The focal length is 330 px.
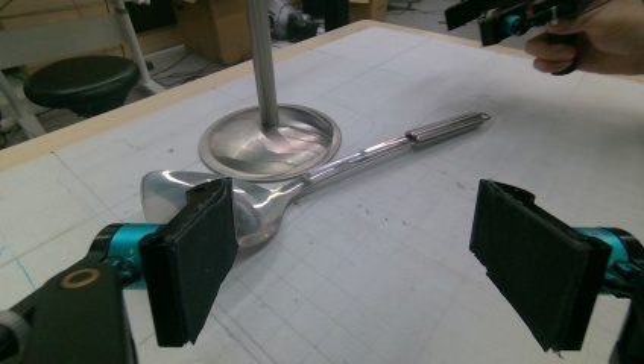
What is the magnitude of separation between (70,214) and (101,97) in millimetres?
878

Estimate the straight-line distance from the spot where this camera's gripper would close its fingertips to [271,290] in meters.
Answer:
0.127

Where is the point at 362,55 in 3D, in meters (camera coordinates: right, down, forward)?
(0.067, -0.212, 0.549)

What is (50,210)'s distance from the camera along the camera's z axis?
27.1cm

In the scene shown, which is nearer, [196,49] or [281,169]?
[281,169]

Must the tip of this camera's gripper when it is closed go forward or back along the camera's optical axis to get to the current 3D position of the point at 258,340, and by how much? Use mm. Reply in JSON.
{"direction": "forward", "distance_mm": 76}

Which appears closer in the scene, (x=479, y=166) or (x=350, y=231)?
(x=350, y=231)

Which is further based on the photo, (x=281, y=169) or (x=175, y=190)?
(x=281, y=169)

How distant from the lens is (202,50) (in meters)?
2.295

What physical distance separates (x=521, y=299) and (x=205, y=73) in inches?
91.55

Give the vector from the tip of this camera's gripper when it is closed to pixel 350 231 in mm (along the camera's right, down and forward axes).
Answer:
(12, 30, 140)

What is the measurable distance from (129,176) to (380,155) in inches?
9.28

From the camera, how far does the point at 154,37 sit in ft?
7.745

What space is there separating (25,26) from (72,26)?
0.573ft

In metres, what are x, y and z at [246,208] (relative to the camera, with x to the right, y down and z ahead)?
(-0.054, 0.019, 0.238)

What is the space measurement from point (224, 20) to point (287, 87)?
1.923 metres

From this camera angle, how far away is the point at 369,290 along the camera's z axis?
0.215 metres

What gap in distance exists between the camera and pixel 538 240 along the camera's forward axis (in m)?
0.073

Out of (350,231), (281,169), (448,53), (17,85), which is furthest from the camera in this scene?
(17,85)

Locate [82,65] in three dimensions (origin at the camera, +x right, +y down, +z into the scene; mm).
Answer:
(-768, -373, 1048)

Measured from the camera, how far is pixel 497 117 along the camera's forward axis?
0.388 metres

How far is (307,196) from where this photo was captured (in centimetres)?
28.3

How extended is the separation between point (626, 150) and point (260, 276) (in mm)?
383

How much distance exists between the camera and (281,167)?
30.9 centimetres

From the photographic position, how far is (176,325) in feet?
0.223

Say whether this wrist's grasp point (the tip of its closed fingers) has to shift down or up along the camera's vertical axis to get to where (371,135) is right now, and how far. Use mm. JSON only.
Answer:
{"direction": "up", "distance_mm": 58}

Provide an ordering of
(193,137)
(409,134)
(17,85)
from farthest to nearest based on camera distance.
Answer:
1. (17,85)
2. (193,137)
3. (409,134)
